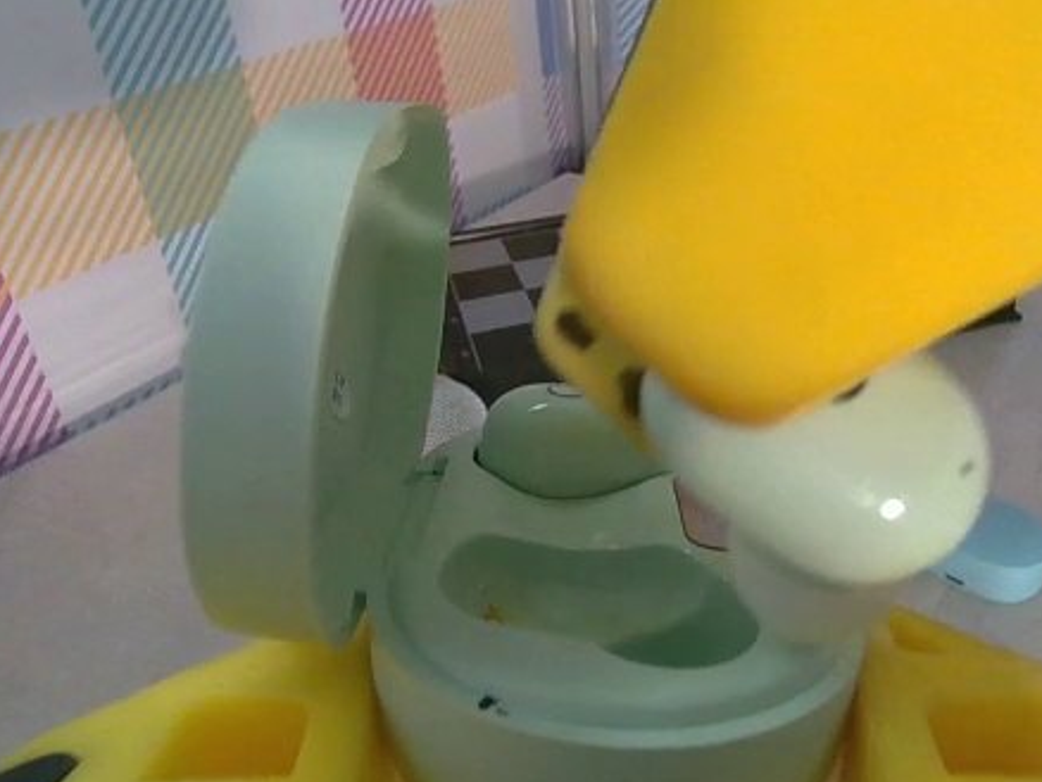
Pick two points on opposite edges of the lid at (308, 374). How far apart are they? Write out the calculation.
Actual size ≈ 3.6 cm
Edges: (276, 635), (343, 102)
Size in the image = √((343 - 276)² + (635 - 102)²) = 537 px
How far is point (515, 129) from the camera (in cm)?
83.5
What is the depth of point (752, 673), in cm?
6.0
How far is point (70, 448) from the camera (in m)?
0.517
